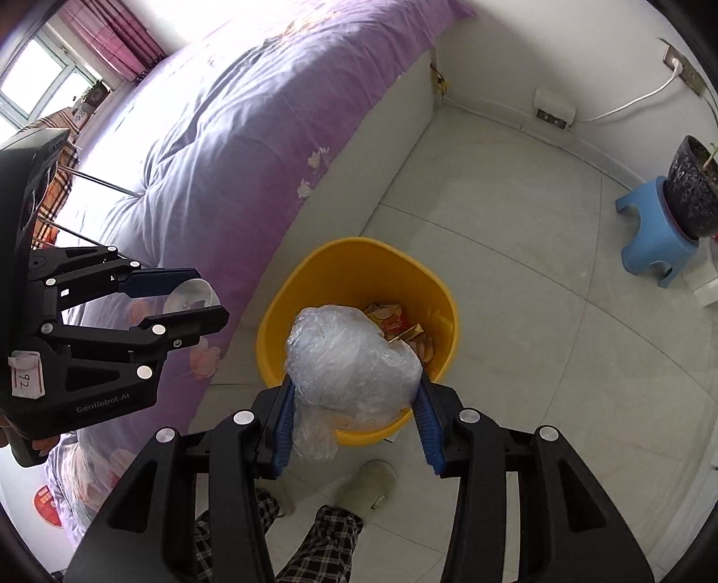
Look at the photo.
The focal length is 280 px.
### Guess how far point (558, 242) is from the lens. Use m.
Approx. 0.609m

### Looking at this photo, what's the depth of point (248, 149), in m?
Approx. 0.289m

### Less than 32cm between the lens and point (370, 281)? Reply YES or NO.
NO

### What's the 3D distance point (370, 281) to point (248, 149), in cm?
Approx. 26.4cm

